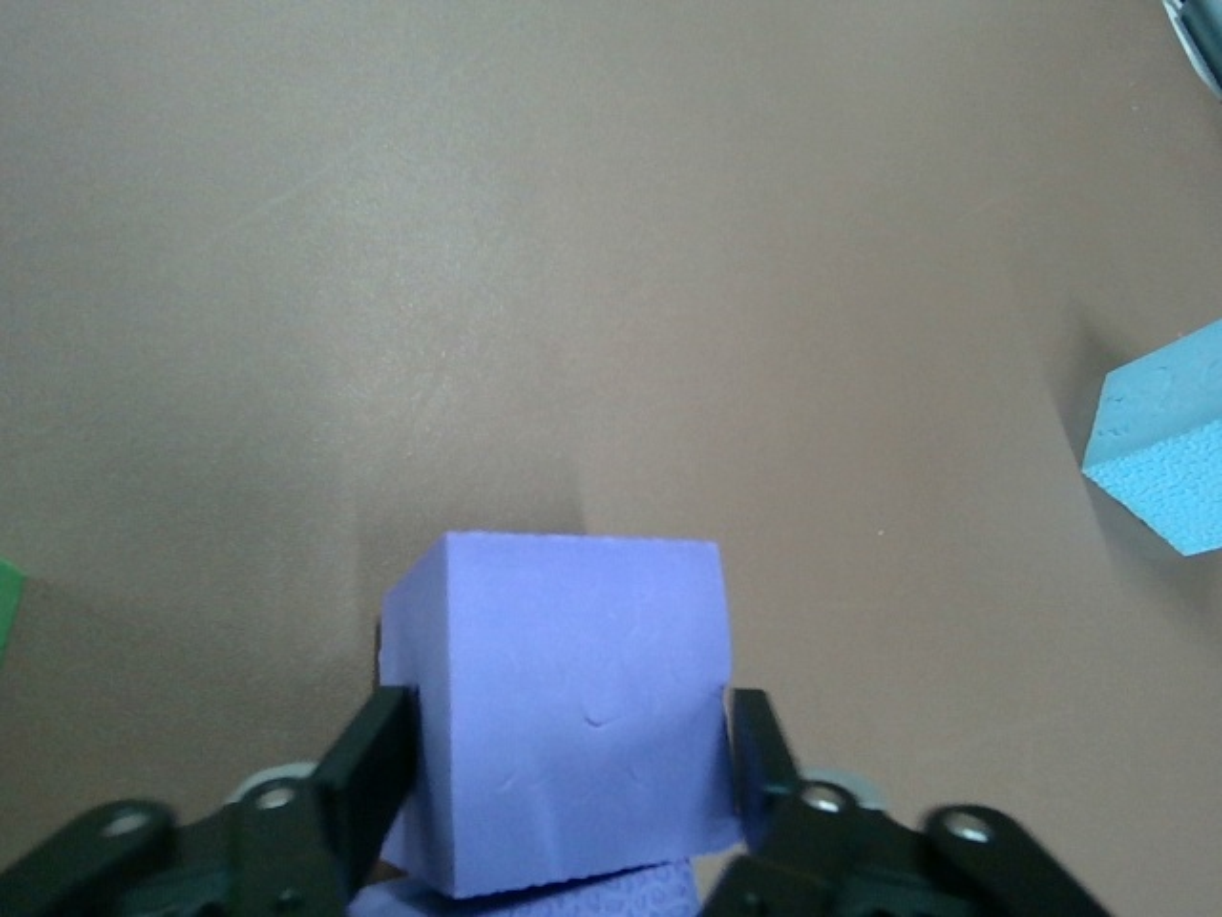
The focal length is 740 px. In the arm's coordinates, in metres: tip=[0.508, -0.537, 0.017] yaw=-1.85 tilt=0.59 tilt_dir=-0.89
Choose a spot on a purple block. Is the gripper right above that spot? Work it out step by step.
Purple block: pixel (655, 889)
Where the gripper would land: (570, 746)
Offset right in the image ~ 0.005 m
Offset up in the image ~ -0.024 m
Image right, in the arm's axes = (cos(yaw), sin(yaw)) = (cos(-1.85), sin(-1.85)) = (-0.276, -0.961)
Image up, in the arm's axes = (-sin(yaw), cos(yaw)) = (0.961, -0.276)
Move = offset right * image right + offset up * image up = 0.005 * (-0.276, -0.961) + (-0.024) * (0.961, -0.276) = (-0.024, 0.002) m
Goal = tip + move = (0.508, -0.537) + (-0.024, 0.002) = (0.484, -0.535) m
Length of the move = sqrt((-0.024)**2 + 0.002**2) = 0.024 m
Lined up (within 0.02 m)? 0.024 >= 0.02, so no
